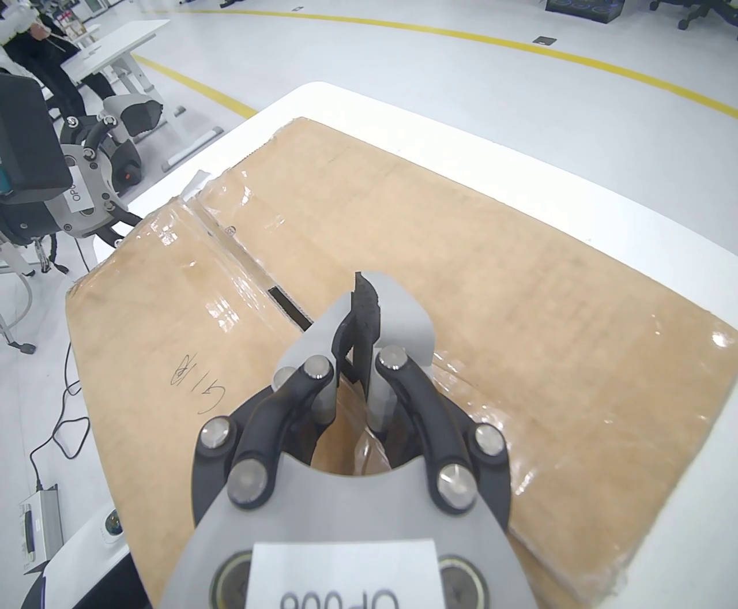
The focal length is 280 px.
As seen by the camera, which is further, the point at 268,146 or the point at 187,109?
the point at 187,109

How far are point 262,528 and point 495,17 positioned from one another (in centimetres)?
299.5

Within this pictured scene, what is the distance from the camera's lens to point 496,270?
0.130m

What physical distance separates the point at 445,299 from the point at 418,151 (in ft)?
1.231

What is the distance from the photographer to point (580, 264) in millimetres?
121

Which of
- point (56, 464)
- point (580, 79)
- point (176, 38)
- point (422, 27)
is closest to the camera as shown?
point (56, 464)

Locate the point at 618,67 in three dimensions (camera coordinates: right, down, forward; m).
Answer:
(1.495, -1.301, 1.342)

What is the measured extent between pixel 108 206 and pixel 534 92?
1.926 metres

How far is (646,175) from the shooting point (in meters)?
1.006

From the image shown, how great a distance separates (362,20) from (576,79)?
1.914m

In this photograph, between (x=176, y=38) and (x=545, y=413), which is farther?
(x=176, y=38)

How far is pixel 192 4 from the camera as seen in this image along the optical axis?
13.152 feet

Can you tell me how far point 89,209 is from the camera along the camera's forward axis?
0.225m

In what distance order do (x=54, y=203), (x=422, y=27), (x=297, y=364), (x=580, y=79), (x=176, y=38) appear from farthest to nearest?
(x=176, y=38) > (x=422, y=27) > (x=580, y=79) > (x=54, y=203) > (x=297, y=364)

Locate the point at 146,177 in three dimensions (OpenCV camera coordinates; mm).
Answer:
(-1345, -770, 1731)

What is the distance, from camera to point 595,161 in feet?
3.577

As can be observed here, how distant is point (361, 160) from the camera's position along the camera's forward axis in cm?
19.0

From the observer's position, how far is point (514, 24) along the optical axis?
175.0cm

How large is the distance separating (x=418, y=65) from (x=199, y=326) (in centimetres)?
225.5

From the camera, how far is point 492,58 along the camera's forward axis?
1.601 m

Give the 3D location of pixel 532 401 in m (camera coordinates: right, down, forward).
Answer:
(0.067, 0.040, 0.102)

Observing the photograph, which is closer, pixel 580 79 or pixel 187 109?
pixel 580 79

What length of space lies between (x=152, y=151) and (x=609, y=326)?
255.8cm
